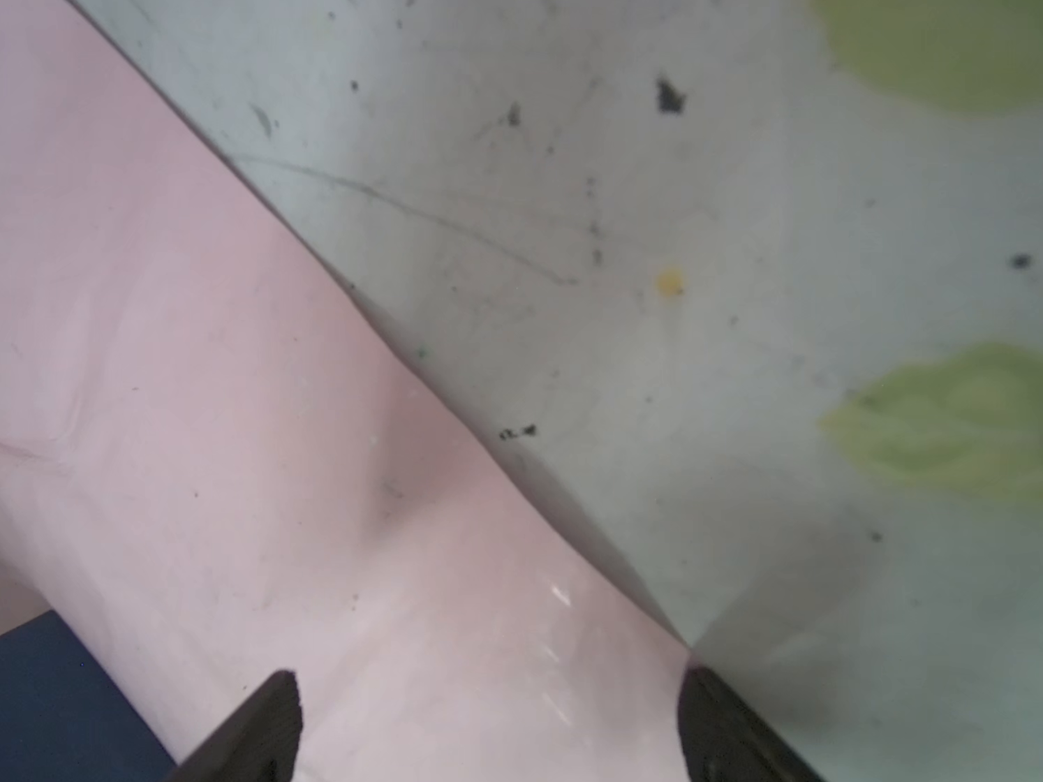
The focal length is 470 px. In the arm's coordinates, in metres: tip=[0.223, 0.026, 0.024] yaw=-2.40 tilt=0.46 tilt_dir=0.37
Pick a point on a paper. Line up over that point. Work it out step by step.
Paper: pixel (211, 480)
Spot straight below the gripper: (516, 637)
Error right in the image ≈ -0.097 m
Error up in the image ≈ 0.020 m
Image right, in the arm's axes = (cos(yaw), sin(yaw)) = (cos(-2.40), sin(-2.40)) = (-0.737, -0.675)
Image up, in the arm's axes = (-sin(yaw), cos(yaw)) = (0.675, -0.737)
Move = error right × image right + error up × image up = -0.097 × (-0.737, -0.675) + 0.020 × (0.675, -0.737) = (0.085, 0.051) m
New position = tip + move = (0.223, 0.026) + (0.085, 0.051) = (0.308, 0.077) m
Distance to move = √(0.085² + 0.051²) = 0.099 m
Already lined up (within 0.02 m)? 0.099 ≥ 0.02, so no
